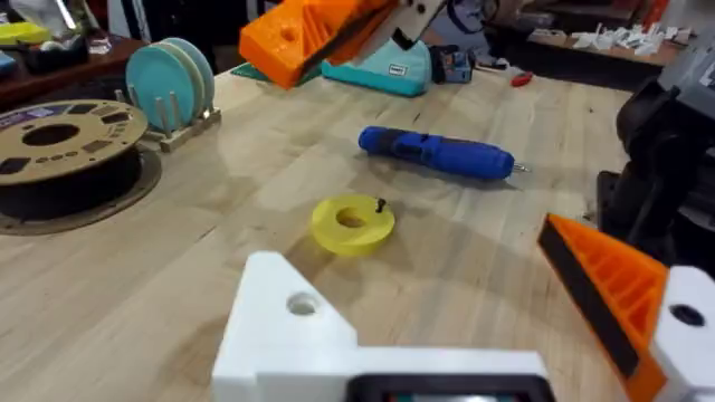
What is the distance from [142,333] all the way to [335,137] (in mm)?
382

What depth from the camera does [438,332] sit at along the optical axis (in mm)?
339

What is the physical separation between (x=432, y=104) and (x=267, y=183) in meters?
0.37

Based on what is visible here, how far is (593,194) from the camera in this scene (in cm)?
51.4

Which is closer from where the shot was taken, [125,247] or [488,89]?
[125,247]

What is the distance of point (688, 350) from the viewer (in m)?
0.12

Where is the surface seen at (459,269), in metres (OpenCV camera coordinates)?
(0.103, 0.063, 0.398)

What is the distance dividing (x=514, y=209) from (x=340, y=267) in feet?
0.75

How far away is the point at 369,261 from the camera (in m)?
0.40

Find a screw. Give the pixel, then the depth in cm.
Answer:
[380, 207], 44.0 cm

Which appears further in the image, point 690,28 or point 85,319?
point 690,28

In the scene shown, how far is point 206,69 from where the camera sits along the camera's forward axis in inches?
23.10

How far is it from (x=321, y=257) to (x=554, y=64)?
4.690 ft

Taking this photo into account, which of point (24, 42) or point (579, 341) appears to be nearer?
point (579, 341)

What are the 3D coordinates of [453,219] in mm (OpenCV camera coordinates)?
(112, 16, 462)

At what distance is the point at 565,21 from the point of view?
5.373 ft

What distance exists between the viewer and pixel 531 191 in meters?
0.52

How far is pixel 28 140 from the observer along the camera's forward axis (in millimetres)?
456
